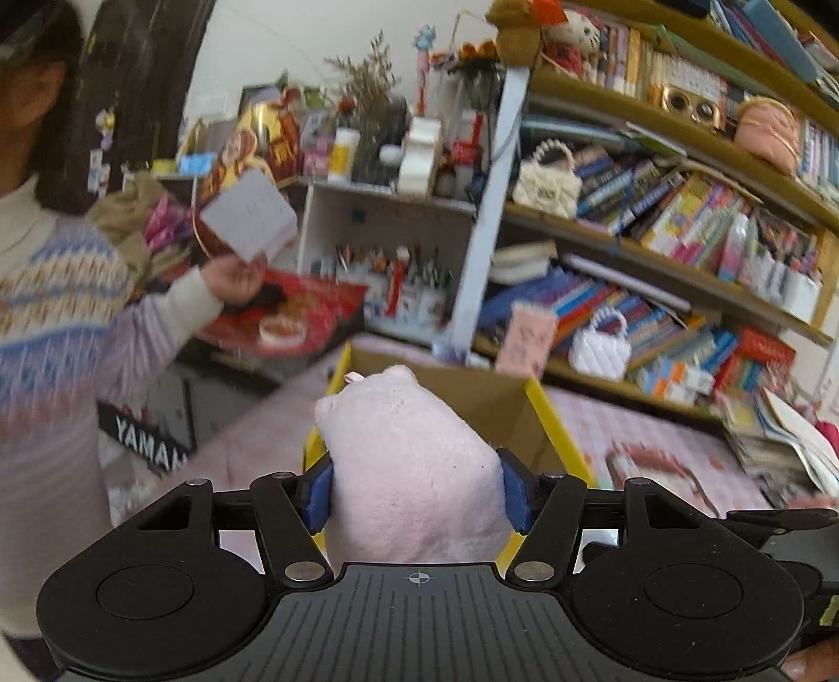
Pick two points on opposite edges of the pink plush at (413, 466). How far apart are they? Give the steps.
Physical size ≈ 5.2 cm
Endpoints: (334, 473), (497, 459)
Apparent size = √((497 - 334)² + (473 - 459)²) = 164 px
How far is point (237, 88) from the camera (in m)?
0.96
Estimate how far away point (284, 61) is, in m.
0.89
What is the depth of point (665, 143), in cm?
56.0
